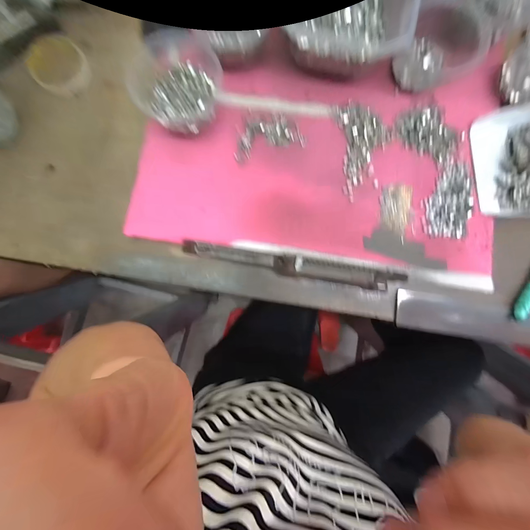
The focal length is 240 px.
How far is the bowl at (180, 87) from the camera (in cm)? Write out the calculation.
Edge pixels: (175, 27), (175, 132)
Real span ~ 14.6 cm
Span in pixels = 132 - 27 = 105 px
Depth = focal length * real span / span in pixels = 240 * 14.6 / 105 = 33.4 cm
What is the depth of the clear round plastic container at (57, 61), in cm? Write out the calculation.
Edge pixels: (34, 42), (82, 90)
Real span ~ 10.4 cm
Span in pixels = sqrt((82 - 34)**2 + (90 - 42)**2) = 68 px
Depth = focal length * real span / span in pixels = 240 * 10.4 / 68 = 36.7 cm
